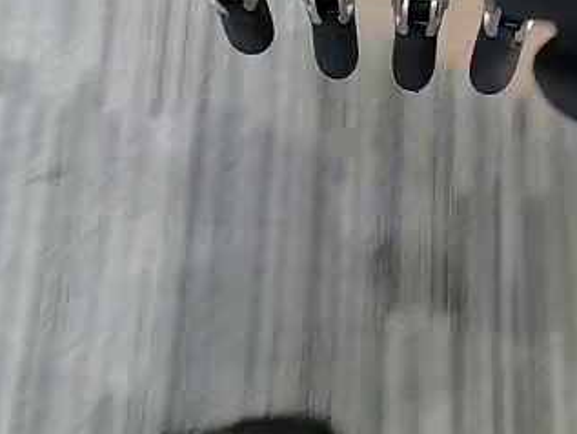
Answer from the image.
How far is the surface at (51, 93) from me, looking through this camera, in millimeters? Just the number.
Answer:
633
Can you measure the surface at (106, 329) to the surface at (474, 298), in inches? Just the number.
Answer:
15.1
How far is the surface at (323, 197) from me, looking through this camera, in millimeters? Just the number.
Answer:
630
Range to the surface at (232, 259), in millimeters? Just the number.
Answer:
610
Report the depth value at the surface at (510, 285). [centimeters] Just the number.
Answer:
62.8
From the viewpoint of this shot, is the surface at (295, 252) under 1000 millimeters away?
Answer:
yes
